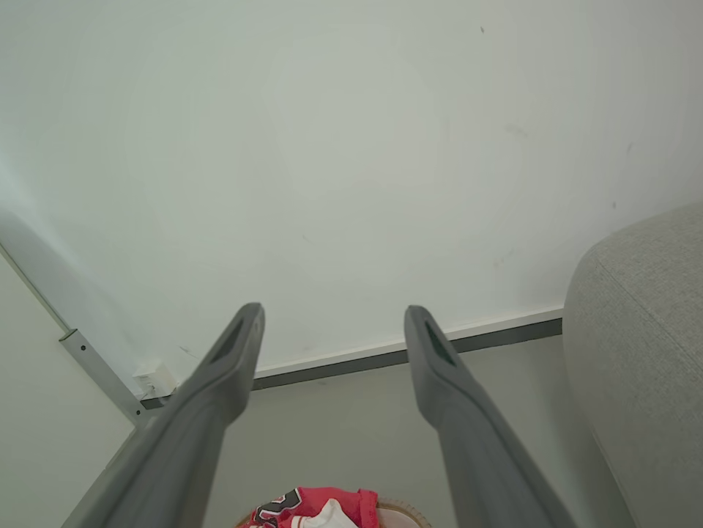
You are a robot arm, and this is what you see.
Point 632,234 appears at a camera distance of 16 inches.
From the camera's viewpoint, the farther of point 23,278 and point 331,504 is point 23,278.
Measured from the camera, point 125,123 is 27 inches away.
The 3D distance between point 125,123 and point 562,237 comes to 34 inches.
